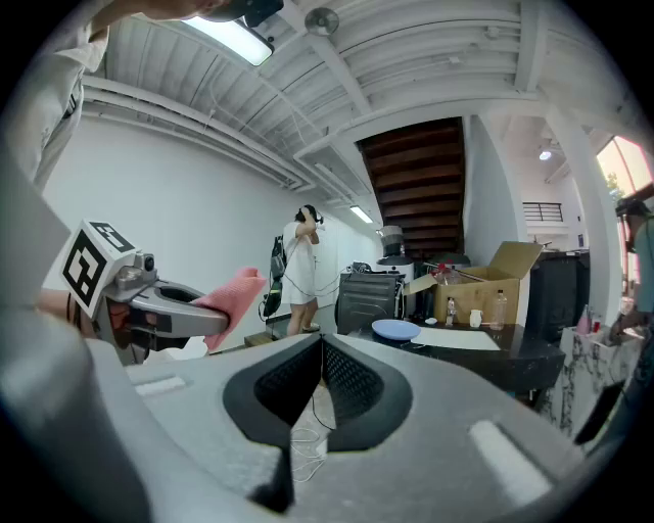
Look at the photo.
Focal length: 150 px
Point (238,300) closer than 10 cm to the lens? no
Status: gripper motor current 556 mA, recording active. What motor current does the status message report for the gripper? The reported gripper motor current is 556 mA.
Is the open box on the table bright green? No, it is brown.
Point (451,278) or the cloth at (232,294), which one's closer? Use a full sentence. When the cloth at (232,294) and point (451,278) are compared by distance to the camera, the closer is the cloth at (232,294).
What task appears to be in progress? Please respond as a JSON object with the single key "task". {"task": "handling a cloth with a hand-held gripper"}
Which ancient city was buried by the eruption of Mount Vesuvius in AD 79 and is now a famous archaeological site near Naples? The city of Pompeii was buried by that eruption.
So how far away from us is the plate at (395,329) in this picture? Use centimeters. No need to be exact. Use a full sentence. The estimated depth of the plate at (395,329) from the camera is 77 cm.
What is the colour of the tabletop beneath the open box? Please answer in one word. Black
Depth comparison between point (320,231) and point (396,148): which is farther? Use a full sentence. Of point (320,231) and point (396,148), the more remote from the camera is point (320,231).
